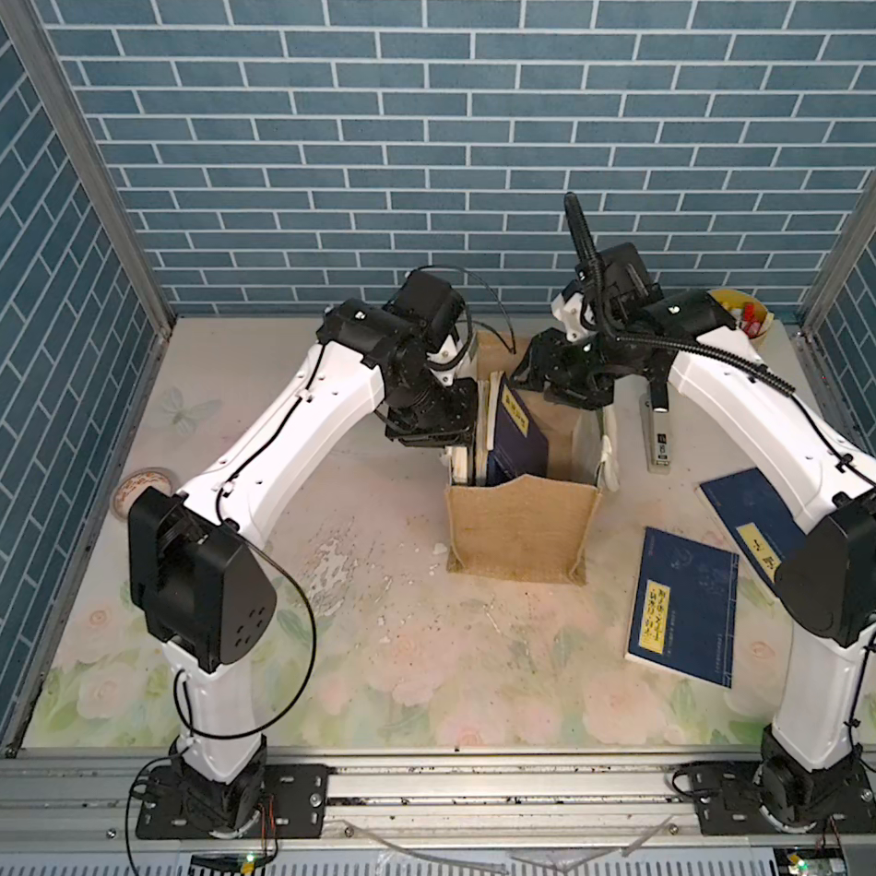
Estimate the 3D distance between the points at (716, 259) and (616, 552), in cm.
55.0
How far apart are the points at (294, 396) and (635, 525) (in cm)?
61.4
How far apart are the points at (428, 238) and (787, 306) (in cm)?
67.6
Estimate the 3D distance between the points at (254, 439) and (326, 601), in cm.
46.0
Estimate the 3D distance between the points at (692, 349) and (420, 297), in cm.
25.7
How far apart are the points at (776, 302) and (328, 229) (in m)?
0.819
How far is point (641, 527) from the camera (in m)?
0.966
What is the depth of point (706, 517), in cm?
98.6
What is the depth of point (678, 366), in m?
0.601
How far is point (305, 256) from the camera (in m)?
1.160
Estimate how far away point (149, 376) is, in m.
1.211
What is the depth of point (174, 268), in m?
1.191
